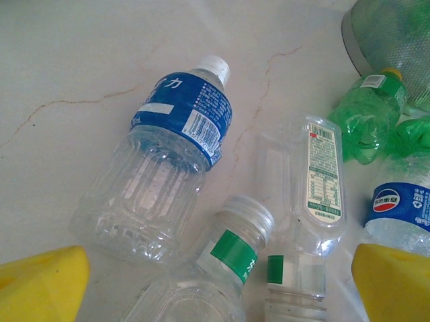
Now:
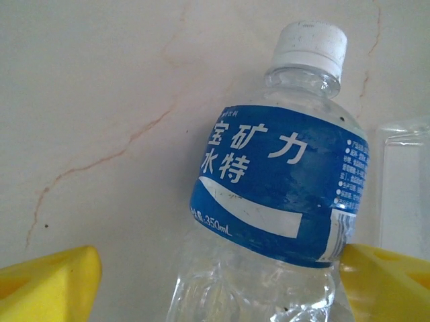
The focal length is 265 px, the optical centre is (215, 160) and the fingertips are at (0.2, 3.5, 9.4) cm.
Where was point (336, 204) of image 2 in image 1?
[195, 107]
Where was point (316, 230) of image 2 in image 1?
[180, 114]
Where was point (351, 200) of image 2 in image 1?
[206, 110]
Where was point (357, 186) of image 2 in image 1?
[210, 105]
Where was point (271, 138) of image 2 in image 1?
[167, 81]
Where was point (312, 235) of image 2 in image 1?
[178, 114]
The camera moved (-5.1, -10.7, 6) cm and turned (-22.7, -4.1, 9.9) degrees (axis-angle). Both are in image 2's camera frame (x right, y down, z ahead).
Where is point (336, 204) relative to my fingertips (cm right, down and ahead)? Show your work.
Same point in image 1: (195, 107)
Lens distortion: small
With the camera's turn undone = (195, 107) rotated by (22.7, 4.1, -9.9) degrees = (192, -14)
Shift in y = -14 - 204 = -218 px
Pixels from centre = -14 - 160 = -174 px
Depth = (focal length * move down - pixels from centre * move ahead) / shift = (265 * (-10.7) - (-174) * 6) / (-218) = (-2835.5 - (-1044)) / (-218) = -1791.5 / (-218) = 8.2 cm
Right of the camera = (x - centre x) * depth / focal length = (336 - 215) * 8.2 / 265 = 3.7 cm
Down from the camera = (y - centre y) * depth / focal length = (204 - 160) * 8.2 / 265 = 1.4 cm
From the fingertips = (right, down, depth) - fingertips = (3.7, 1.4, 8.2) - (0.2, 3.5, 9.4) = (3.5, -2.1, -1.2) cm
Between the fingers? no
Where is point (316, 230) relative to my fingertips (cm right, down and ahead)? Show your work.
Same point in image 1: (180, 114)
Lens distortion: small
With the camera's turn undone = (180, 114) rotated by (22.7, 4.1, -9.9) degrees = (177, -1)
Shift in y = -1 - 230 = -231 px
Pixels from centre = -1 - 160 = -161 px
Depth = (focal length * move down - pixels from centre * move ahead) / shift = (265 * (-10.7) - (-161) * 6) / (-231) = (-2835.5 - (-966)) / (-231) = -1869.5 / (-231) = 8.1 cm
Right of the camera = (x - centre x) * depth / focal length = (316 - 215) * 8.1 / 265 = 3.1 cm
Down from the camera = (y - centre y) * depth / focal length = (230 - 160) * 8.1 / 265 = 2.1 cm
From the fingertips = (right, down, depth) - fingertips = (3.1, 2.1, 8.1) - (0.2, 3.5, 9.4) = (2.9, -1.4, -1.3) cm
Between the fingers? maybe
